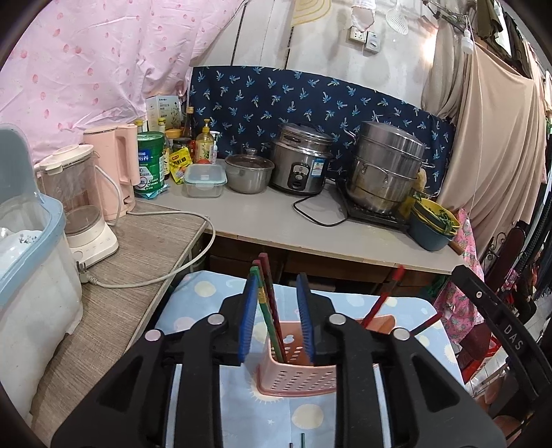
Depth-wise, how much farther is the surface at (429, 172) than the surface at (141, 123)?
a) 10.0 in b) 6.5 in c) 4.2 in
a) 10.0 in
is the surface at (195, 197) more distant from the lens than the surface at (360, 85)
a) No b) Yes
a) No
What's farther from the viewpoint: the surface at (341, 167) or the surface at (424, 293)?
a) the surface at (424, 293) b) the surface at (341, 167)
b) the surface at (341, 167)
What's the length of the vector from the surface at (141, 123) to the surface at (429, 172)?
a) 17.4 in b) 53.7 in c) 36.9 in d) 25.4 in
b) 53.7 in
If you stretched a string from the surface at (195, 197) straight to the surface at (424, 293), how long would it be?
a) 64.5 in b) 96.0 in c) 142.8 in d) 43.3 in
d) 43.3 in
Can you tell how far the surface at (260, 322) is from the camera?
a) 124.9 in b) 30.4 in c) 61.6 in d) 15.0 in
d) 15.0 in
